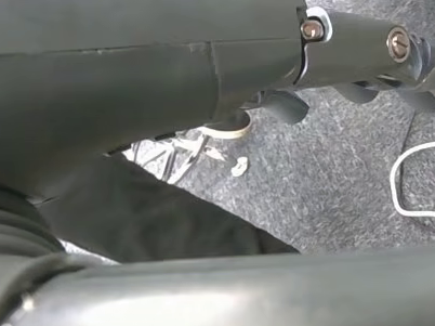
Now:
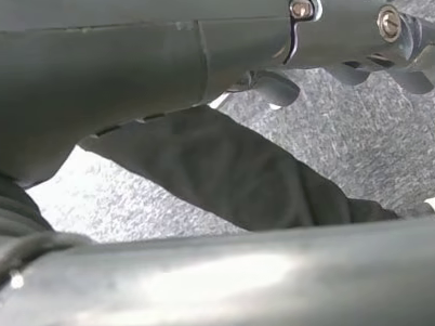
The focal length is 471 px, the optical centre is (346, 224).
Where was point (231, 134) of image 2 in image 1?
[187, 208]
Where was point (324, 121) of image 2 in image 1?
[284, 185]
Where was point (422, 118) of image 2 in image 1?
[375, 177]
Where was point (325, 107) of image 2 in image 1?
[284, 171]
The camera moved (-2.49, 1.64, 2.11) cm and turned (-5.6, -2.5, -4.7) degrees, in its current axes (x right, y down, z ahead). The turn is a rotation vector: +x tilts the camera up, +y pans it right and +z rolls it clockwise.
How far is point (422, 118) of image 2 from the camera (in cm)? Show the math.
Match in image 1: (375, 177)
Lens distortion: small
Corrected for the turn = (375, 177) rotated by (5.6, 2.5, 4.7) degrees = (402, 133)
Shift in x = 402 - 422 = -20 px
Pixels from centre = 402 - 346 = 56 px
Depth = (focal length * move right - pixels from centre * move ahead) / shift = (471 * (-2.49) - 56 * 2.11) / (-20) = (-1172.79 - 118.16) / (-20) = -1290.95 / (-20) = 64.5 cm
